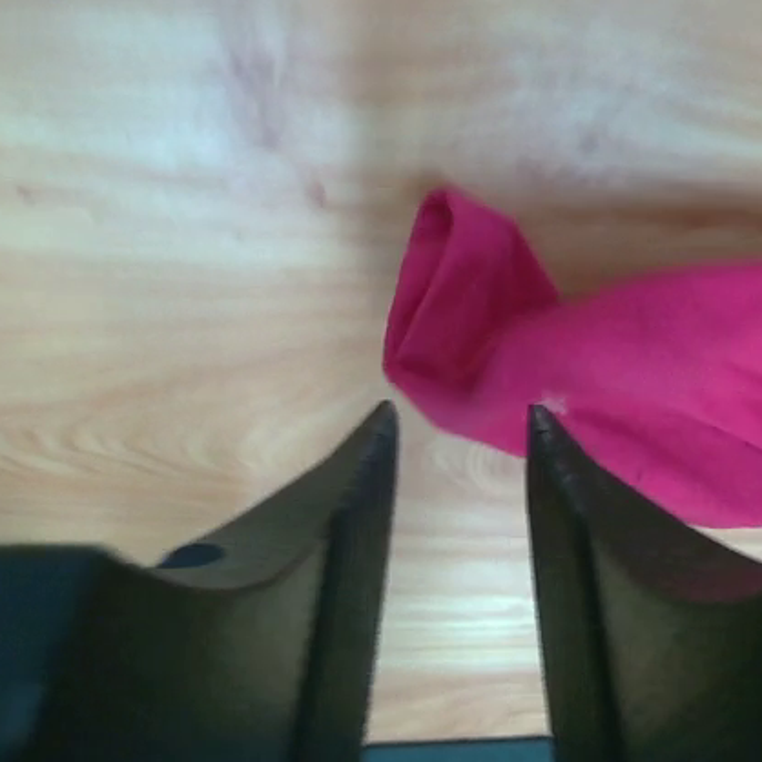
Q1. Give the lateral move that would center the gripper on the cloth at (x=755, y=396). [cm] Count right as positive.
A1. 9.2

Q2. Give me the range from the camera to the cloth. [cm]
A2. 22.3

